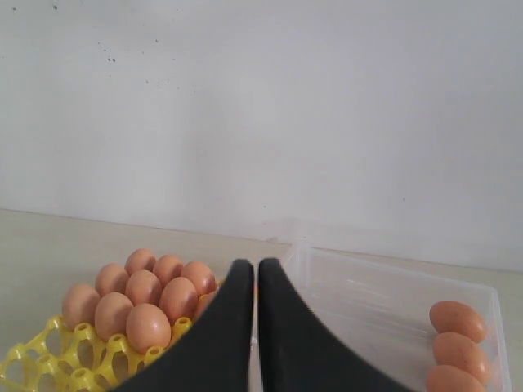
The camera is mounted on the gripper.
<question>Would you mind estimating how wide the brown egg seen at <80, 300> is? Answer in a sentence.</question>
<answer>It's about 0.038m across.</answer>
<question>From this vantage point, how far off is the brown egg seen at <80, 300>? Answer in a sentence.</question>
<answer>The camera is 0.463m from the brown egg seen at <80, 300>.</answer>
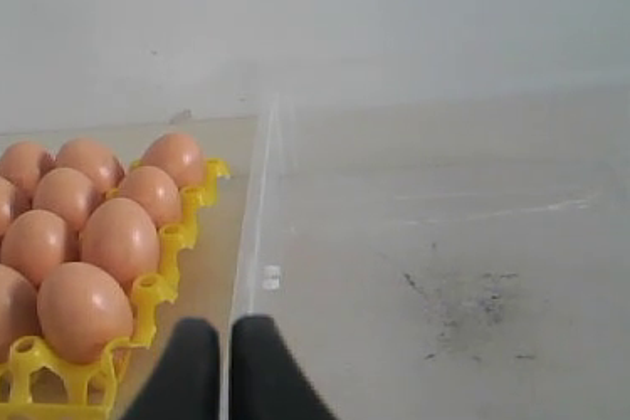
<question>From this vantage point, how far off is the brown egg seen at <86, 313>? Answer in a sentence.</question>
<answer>The camera is 0.399m from the brown egg seen at <86, 313>.</answer>
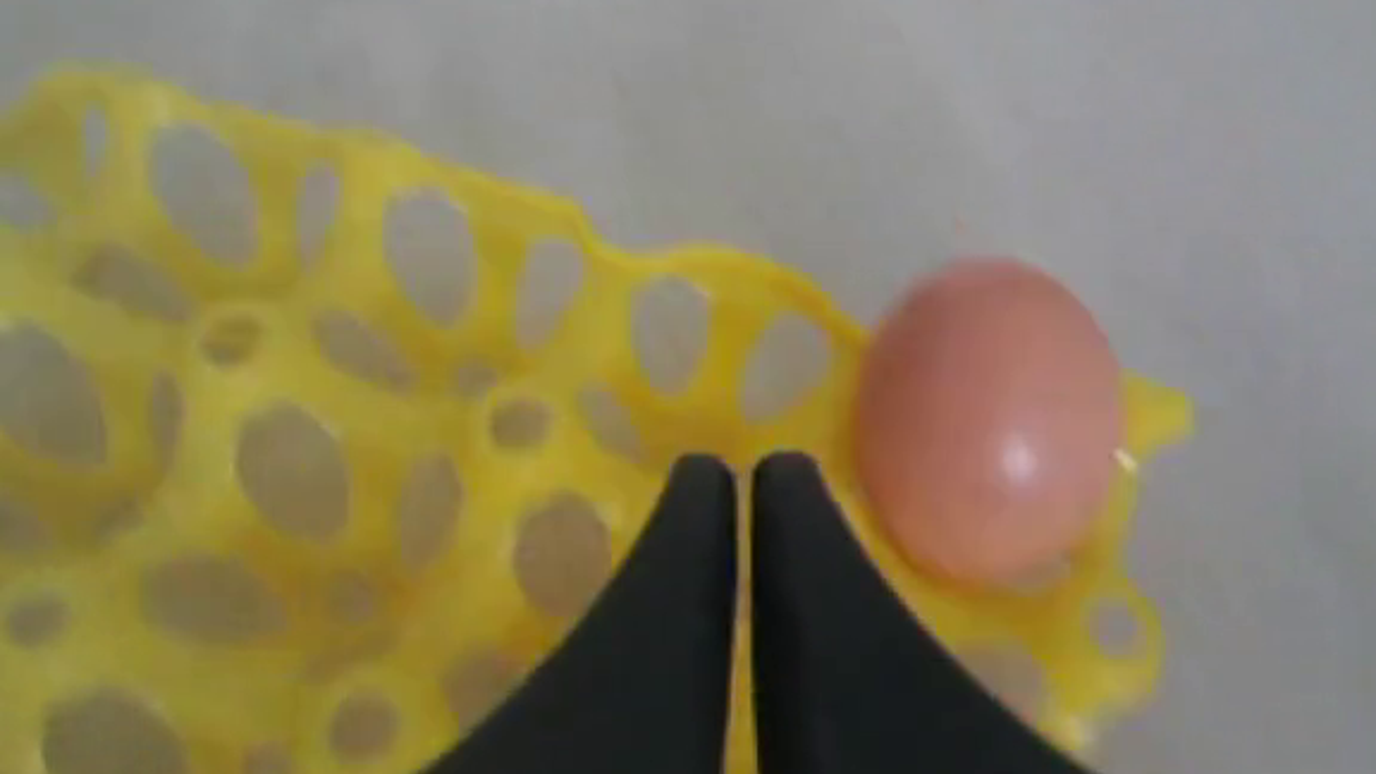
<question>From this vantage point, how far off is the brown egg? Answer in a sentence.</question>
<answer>The camera is 0.181m from the brown egg.</answer>
